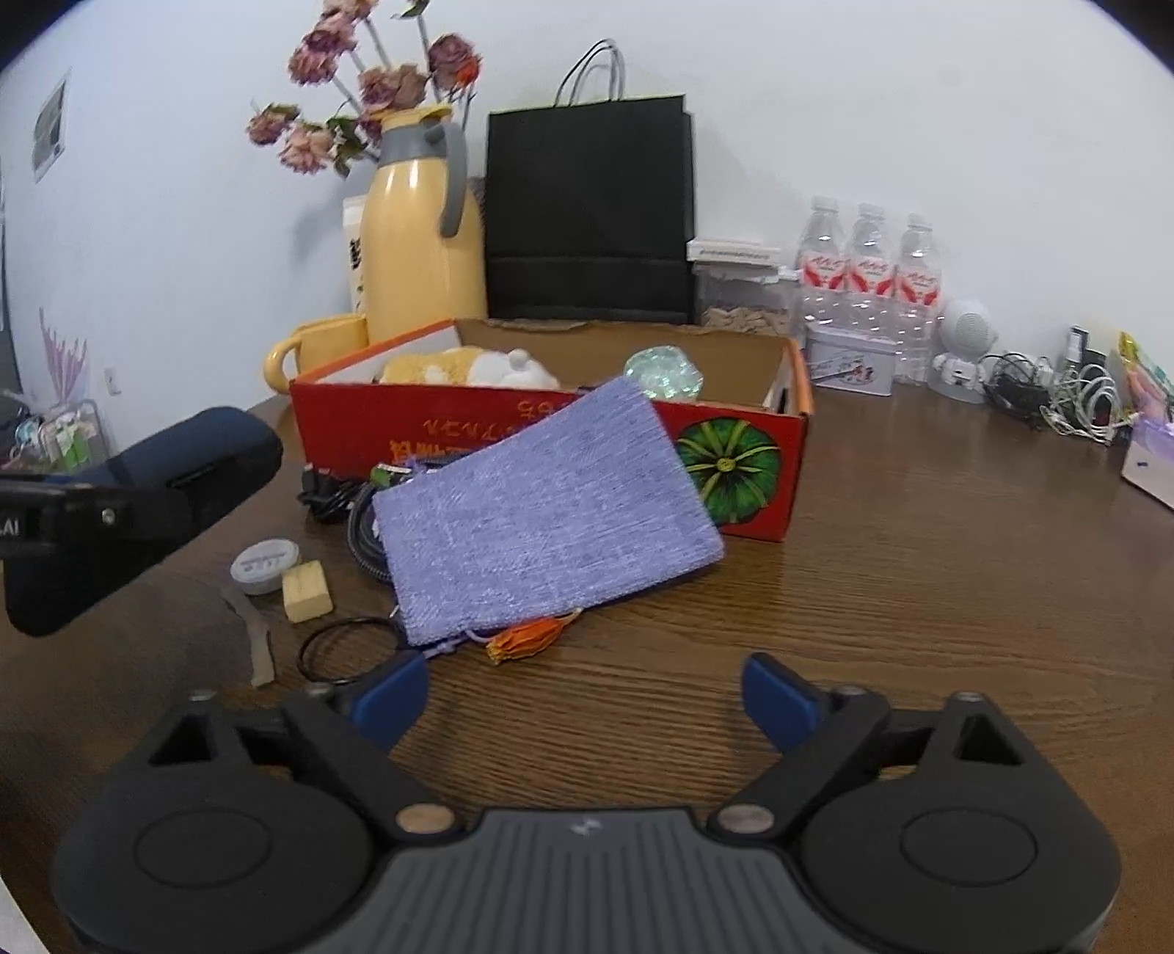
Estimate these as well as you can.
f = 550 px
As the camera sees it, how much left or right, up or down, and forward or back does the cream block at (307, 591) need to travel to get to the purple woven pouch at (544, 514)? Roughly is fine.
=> 110 mm right, 35 mm up and 10 mm forward
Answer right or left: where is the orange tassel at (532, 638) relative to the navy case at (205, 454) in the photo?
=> Right
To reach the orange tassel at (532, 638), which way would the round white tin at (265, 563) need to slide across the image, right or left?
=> Right
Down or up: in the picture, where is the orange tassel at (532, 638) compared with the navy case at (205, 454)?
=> Down
